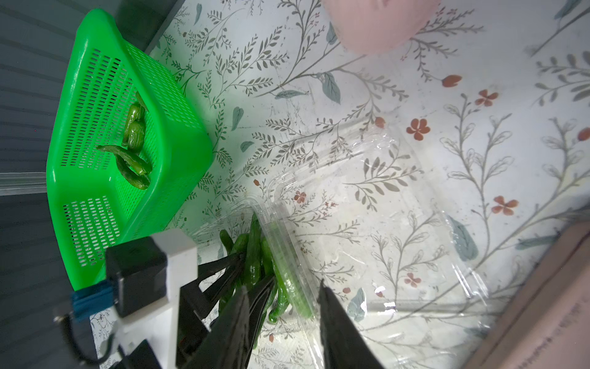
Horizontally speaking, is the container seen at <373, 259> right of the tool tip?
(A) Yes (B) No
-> A
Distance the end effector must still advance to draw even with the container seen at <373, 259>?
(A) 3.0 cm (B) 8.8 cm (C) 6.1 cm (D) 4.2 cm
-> B
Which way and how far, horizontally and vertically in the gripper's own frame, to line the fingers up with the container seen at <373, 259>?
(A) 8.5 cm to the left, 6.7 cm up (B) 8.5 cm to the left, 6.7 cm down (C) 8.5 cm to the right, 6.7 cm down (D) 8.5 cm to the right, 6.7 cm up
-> C
